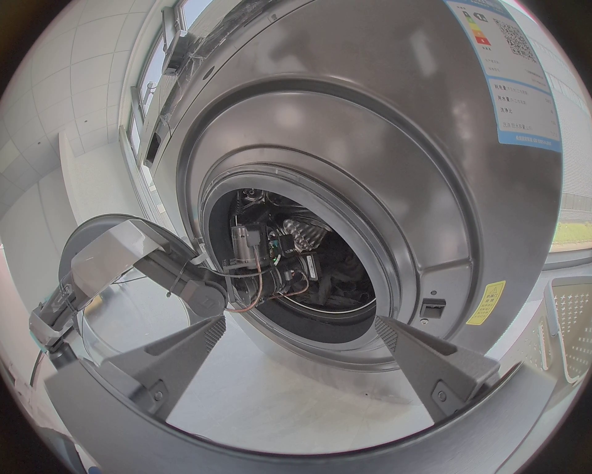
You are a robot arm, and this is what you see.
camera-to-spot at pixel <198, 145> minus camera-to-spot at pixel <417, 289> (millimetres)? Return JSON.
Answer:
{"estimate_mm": 39}
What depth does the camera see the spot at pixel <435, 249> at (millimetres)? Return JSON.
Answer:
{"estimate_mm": 90}
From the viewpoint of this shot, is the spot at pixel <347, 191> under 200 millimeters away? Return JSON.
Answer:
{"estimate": true}
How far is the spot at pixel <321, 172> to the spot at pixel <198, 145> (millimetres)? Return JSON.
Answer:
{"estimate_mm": 151}
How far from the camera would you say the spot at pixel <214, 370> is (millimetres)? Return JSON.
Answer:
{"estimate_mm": 515}
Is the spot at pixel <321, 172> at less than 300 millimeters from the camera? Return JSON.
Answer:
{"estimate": true}
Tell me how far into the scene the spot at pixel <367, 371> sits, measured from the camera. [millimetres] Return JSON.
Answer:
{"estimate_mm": 223}
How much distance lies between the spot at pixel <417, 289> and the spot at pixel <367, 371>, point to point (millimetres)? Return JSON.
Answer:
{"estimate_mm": 229}
